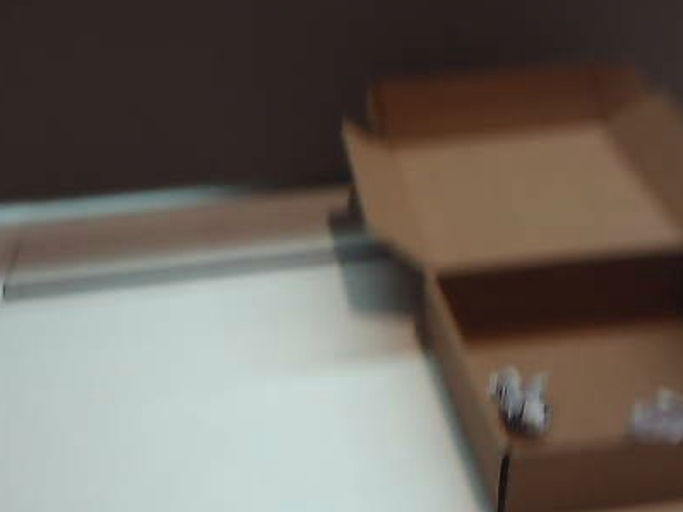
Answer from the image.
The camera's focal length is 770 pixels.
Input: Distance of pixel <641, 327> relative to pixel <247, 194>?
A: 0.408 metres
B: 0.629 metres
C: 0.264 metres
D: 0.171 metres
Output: A: 0.408 metres
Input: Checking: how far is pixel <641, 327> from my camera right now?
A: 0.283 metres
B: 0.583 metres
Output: B: 0.583 metres
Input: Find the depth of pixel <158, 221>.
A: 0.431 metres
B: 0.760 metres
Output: B: 0.760 metres
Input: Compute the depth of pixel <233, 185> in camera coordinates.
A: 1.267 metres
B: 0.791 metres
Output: B: 0.791 metres
